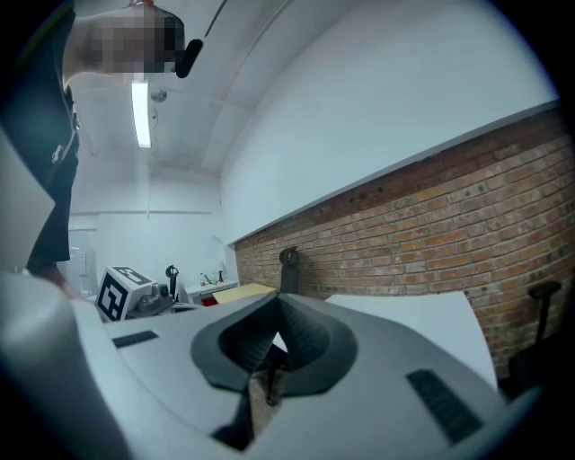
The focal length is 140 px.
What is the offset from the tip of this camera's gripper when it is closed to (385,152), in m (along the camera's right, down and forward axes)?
(0.492, -0.427, 0.413)

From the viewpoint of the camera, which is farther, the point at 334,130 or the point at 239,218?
the point at 239,218

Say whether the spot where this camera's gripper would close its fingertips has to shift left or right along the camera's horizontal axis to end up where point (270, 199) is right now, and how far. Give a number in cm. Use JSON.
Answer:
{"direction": "left", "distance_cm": 13.2}

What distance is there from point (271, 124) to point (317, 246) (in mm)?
1300

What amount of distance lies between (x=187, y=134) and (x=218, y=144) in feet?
1.754

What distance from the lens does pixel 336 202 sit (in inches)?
34.99

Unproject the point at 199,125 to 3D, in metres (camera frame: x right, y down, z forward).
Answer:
(-1.247, -1.492, 1.467)

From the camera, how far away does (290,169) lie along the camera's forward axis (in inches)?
40.29

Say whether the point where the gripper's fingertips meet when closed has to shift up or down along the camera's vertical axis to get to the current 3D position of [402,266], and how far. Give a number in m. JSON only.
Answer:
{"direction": "down", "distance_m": 0.144}

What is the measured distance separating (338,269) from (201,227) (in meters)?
2.182

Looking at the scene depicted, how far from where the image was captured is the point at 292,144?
0.998 metres

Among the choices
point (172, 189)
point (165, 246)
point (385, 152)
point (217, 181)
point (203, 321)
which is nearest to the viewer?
point (203, 321)

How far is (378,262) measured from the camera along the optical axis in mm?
679

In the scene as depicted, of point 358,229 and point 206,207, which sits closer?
point 358,229

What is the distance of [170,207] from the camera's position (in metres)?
1.803

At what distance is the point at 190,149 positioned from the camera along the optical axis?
182.7 centimetres

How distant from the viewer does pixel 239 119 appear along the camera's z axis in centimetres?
157.1

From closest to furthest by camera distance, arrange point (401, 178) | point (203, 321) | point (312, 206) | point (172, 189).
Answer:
point (203, 321) → point (401, 178) → point (312, 206) → point (172, 189)

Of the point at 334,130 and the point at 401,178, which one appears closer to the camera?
the point at 401,178

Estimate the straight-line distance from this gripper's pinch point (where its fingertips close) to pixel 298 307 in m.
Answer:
0.026

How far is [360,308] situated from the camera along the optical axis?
1.969ft

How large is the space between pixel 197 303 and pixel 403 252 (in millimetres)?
2213

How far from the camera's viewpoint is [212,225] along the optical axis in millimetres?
2232

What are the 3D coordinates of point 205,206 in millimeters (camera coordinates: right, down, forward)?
(-1457, -416, 2231)

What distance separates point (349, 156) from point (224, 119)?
188.1 cm

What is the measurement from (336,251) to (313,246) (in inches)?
8.06

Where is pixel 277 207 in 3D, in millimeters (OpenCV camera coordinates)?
(-76, -183, 1161)
